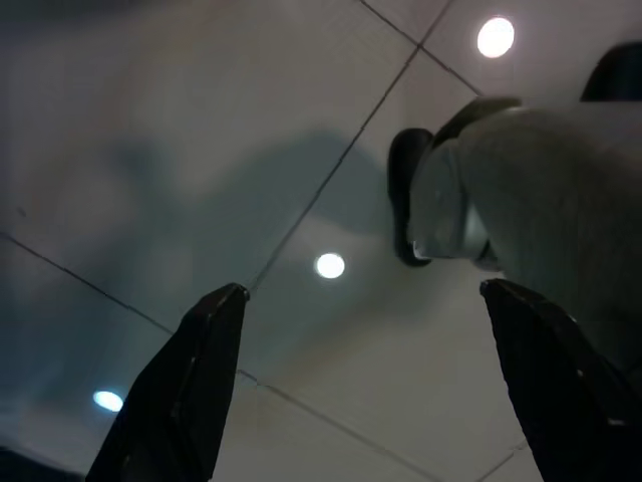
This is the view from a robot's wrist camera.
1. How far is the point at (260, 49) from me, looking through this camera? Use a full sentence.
From where the picture was taken, the point at (260, 49) is about 50.8 centimetres away.
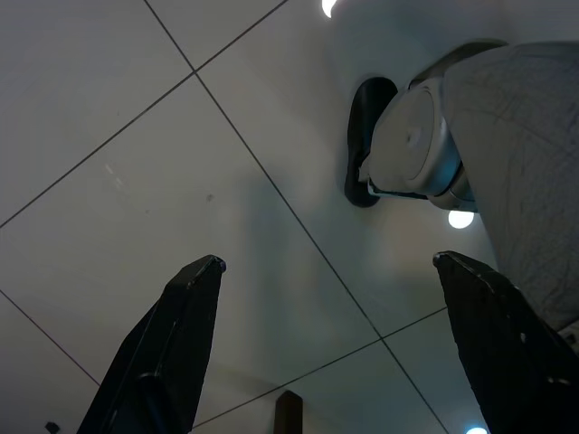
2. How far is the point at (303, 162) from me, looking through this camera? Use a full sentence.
From where the picture was taken, the point at (303, 162) is about 58.6 centimetres away.
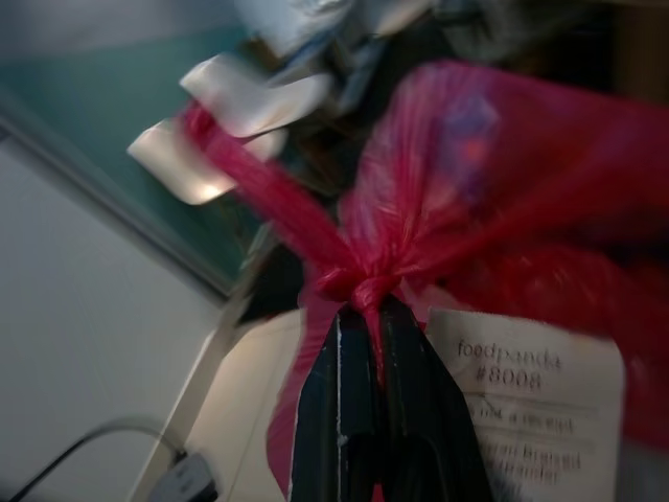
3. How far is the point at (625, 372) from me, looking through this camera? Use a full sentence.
From where the picture was taken, the point at (625, 372) is about 10.2 centimetres away.
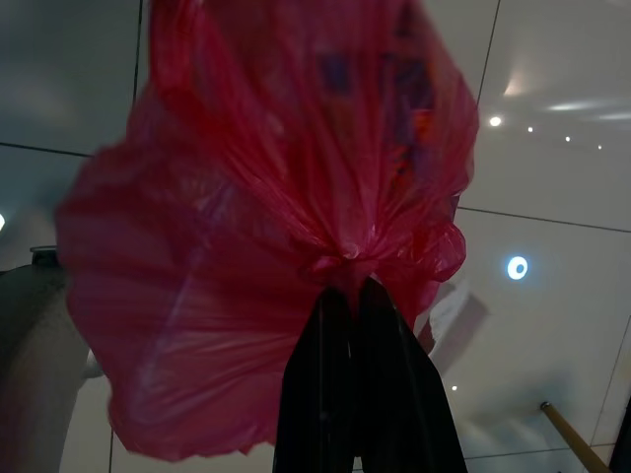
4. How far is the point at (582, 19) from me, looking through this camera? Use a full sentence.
From where the picture was taken, the point at (582, 19) is about 92.7 centimetres away.
